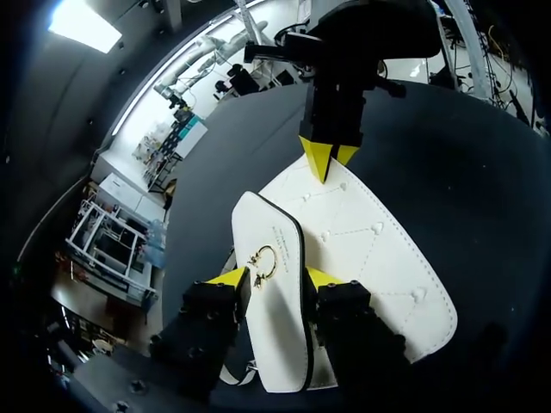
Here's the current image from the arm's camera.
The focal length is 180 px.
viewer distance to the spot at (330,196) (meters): 0.146
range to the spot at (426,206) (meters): 0.125
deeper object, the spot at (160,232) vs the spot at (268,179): spot at (160,232)
